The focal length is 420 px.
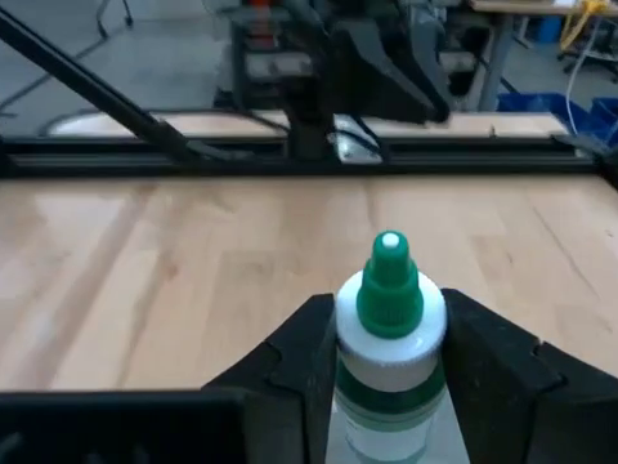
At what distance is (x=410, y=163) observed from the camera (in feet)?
1.588

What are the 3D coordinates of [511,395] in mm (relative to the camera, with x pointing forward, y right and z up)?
(63, 32, -26)

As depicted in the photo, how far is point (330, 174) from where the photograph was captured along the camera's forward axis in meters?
0.491

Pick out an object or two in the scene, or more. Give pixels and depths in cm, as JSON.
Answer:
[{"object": "green-capped bottle", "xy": [386, 339], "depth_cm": 8.7}]

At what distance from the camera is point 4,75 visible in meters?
3.196

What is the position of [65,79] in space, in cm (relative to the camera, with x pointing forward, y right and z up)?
(43.1, -23.9, 15.0)

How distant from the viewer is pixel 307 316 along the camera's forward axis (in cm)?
8.8

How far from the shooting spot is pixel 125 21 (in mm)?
3969

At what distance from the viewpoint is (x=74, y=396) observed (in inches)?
1.49

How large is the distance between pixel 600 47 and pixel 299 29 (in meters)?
4.075

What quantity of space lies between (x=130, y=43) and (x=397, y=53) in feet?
12.779

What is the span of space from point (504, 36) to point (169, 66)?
2249 millimetres

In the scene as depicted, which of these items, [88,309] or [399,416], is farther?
[88,309]

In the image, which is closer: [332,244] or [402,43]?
[402,43]

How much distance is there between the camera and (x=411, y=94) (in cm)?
22.4

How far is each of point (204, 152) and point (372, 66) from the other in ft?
0.979

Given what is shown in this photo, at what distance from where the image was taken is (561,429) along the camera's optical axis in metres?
0.050

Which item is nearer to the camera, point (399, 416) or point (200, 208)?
point (399, 416)
